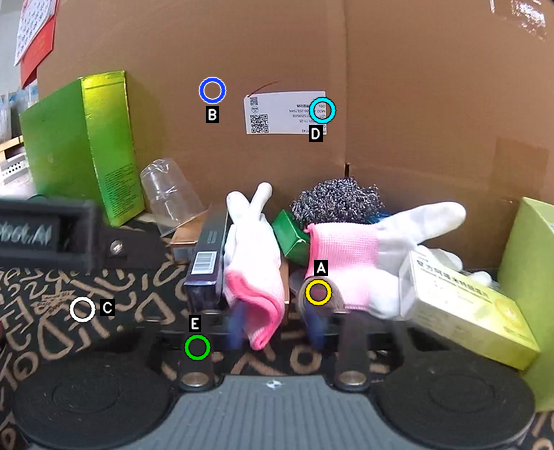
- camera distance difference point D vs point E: 151 mm.
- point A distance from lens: 146 mm.
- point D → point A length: 158 mm.
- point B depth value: 246 mm.
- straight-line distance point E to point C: 197 mm.
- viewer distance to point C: 185 mm.
